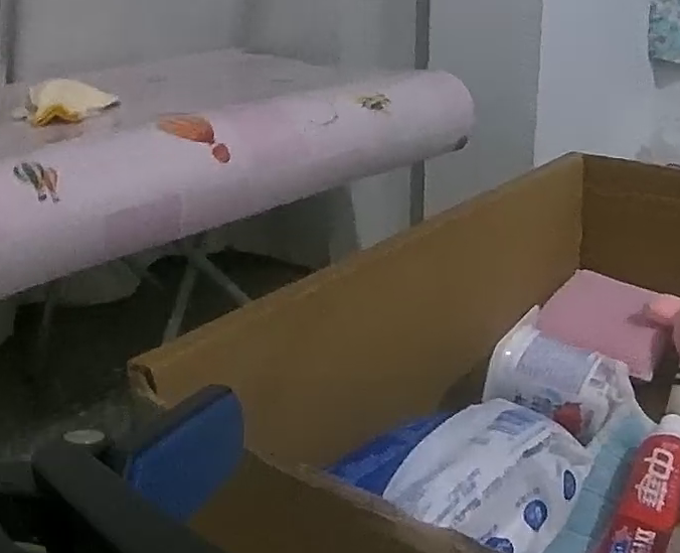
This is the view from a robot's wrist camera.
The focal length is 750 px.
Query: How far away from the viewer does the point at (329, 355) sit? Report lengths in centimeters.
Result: approximately 33.7 cm
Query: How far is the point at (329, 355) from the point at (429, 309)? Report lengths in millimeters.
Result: approximately 81 mm
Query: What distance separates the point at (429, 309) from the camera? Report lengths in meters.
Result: approximately 0.396 m
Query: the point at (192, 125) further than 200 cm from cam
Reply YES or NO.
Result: NO
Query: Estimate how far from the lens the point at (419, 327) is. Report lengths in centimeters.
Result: approximately 39.1 cm
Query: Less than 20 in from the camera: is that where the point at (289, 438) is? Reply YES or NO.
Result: YES
